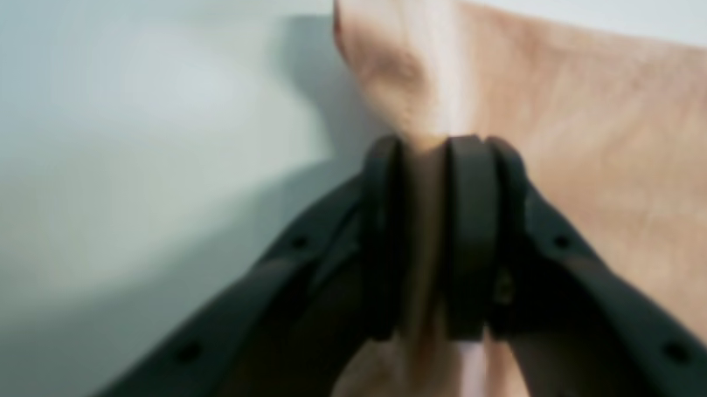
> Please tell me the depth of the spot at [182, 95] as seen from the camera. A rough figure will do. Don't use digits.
Fifteen centimetres.
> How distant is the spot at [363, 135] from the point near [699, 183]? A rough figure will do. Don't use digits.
Nine centimetres.
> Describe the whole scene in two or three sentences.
A dark two-fingered gripper is closed on a fold of peach-coloured fabric. The fabric spreads out to the right over a pale, smooth surface, with a soft shadow falling to the left. The view is close up and rather blurry.
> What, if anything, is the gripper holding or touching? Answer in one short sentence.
It is pinching a fold of peach-coloured fabric.
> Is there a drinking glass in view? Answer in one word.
No
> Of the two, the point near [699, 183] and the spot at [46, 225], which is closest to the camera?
The point near [699, 183].
